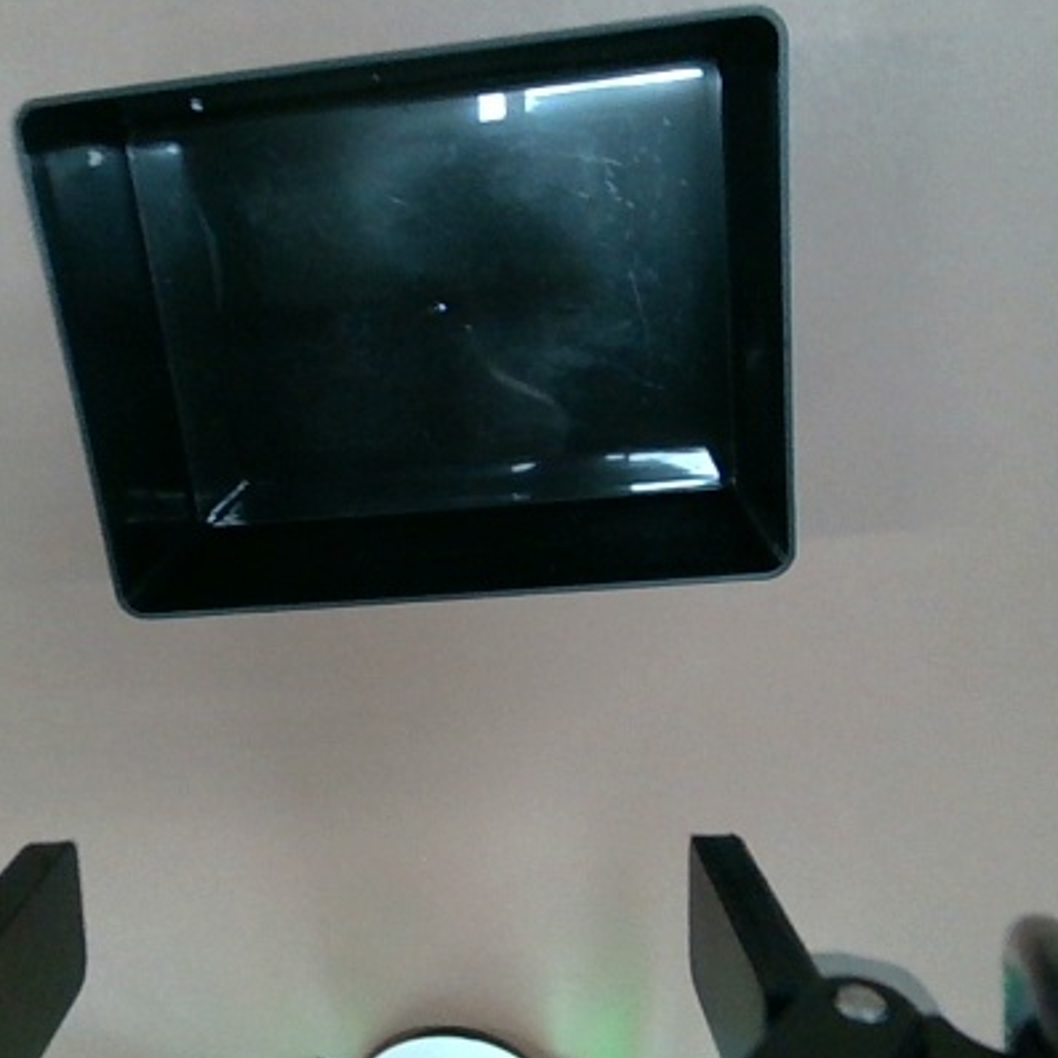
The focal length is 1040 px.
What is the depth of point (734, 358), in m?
0.532
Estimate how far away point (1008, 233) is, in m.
0.503
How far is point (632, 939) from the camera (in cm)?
65.8
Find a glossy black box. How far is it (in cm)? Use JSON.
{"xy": [422, 326], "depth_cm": 54.6}
